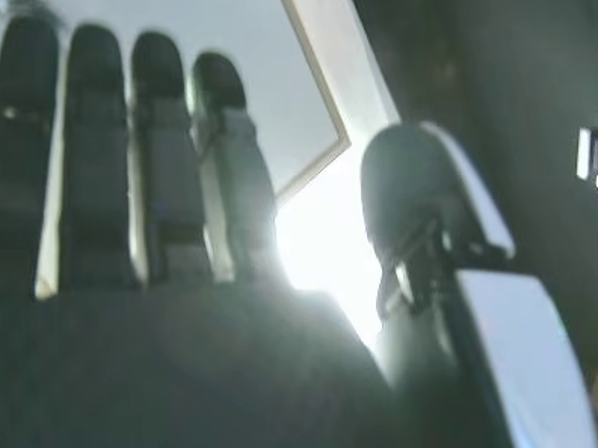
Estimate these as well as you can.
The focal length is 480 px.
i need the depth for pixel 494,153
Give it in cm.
87.9 centimetres
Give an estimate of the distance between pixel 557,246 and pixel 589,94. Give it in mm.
297 millimetres
